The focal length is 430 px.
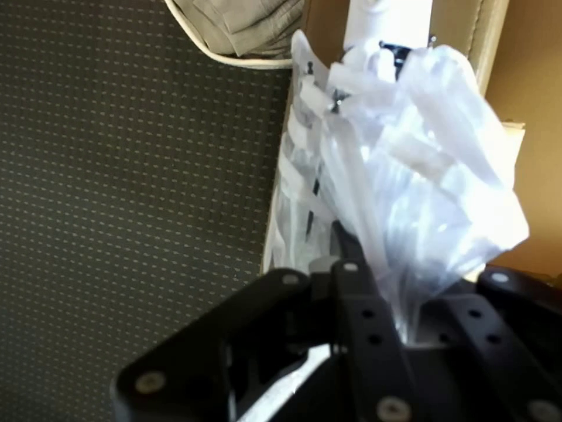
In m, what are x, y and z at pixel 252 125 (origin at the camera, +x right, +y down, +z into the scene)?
(-0.064, -0.194, 0.972)

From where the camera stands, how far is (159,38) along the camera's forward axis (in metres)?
1.001

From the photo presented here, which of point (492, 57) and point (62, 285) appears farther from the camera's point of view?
point (62, 285)

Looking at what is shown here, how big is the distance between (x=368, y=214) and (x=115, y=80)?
3.472 ft

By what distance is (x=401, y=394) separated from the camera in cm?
7.1

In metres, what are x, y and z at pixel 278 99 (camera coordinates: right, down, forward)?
(-0.005, -0.243, 0.943)

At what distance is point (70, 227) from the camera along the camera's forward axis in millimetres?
1167

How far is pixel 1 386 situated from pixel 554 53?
159.0 cm

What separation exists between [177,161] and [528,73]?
0.796 m

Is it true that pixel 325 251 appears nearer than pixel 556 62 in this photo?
Yes

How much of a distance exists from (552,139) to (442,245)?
371 mm

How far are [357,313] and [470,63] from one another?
169 millimetres

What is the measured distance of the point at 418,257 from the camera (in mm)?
132

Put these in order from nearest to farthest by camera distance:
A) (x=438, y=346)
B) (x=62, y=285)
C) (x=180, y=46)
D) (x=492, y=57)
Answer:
1. (x=438, y=346)
2. (x=492, y=57)
3. (x=180, y=46)
4. (x=62, y=285)

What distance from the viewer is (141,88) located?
1037mm

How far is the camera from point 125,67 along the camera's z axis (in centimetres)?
104.0

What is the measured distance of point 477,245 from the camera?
128 mm

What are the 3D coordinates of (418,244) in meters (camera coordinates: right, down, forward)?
(0.043, 0.011, 0.134)

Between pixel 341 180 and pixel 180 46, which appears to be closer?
pixel 341 180

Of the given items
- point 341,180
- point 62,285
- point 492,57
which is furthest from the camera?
point 62,285

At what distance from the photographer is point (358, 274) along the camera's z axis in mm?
124

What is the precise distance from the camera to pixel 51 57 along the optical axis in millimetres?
1095

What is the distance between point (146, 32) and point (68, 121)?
31.3 centimetres
